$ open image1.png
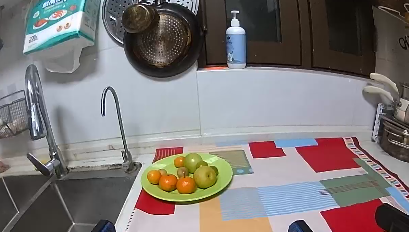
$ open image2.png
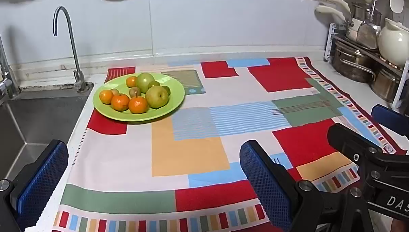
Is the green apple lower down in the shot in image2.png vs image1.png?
no
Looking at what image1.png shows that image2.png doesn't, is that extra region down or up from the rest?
up
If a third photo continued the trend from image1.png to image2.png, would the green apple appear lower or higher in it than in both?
higher
